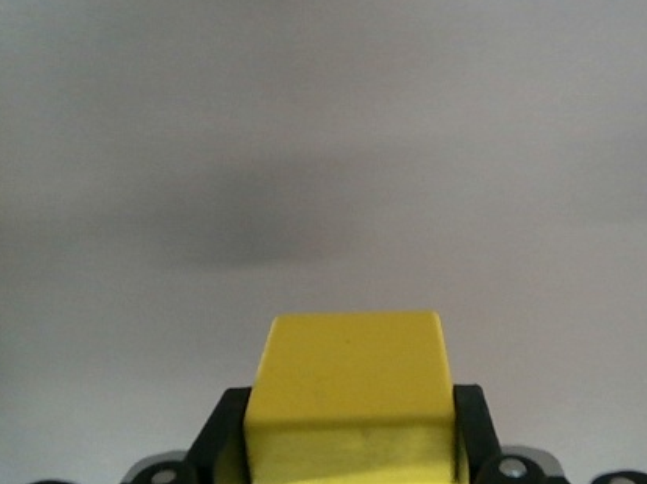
<question>Can you tell how far the spot at (94, 342) is from the camera? Report lengths in cm. Roughly is fine. Just the number.</question>
<answer>43</answer>
<question>Can you tell how far the spot at (369, 14) is from the camera? Report lengths in cm. Roughly is fine. Just the number.</question>
<answer>30</answer>
<question>Can you tell how far the spot at (185, 305) is from the camera? Report lengths in cm. Roughly is fine. Just the number.</question>
<answer>41</answer>
